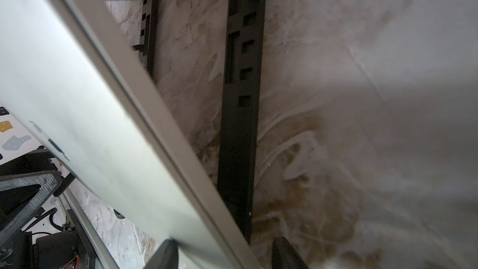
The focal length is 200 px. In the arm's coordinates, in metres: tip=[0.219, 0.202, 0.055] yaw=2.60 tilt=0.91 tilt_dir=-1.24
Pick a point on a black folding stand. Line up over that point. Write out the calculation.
Black folding stand: pixel (241, 108)
Going straight down, the gripper lands at: (275, 224)
Gap right in the picture: about -0.020 m
Gap up in the picture: about 0.068 m
Picture right, in the arm's axes = (cos(yaw), sin(yaw)) = (cos(2.60), sin(2.60)) = (-0.857, 0.516)
Picture up, in the arm's axes = (-sin(yaw), cos(yaw)) = (-0.516, -0.857)
Move = gap right * picture right + gap up * picture up = -0.020 * (-0.857, 0.516) + 0.068 * (-0.516, -0.857) = (-0.018, -0.069) m
Target = tip + move = (0.219, 0.202) + (-0.018, -0.069) = (0.201, 0.133) m
Distance to move = sqrt((-0.018)^2 + (-0.069)^2) = 0.071 m
Lined up before moving (within 0.02 m)? 0.071 >= 0.02, so no
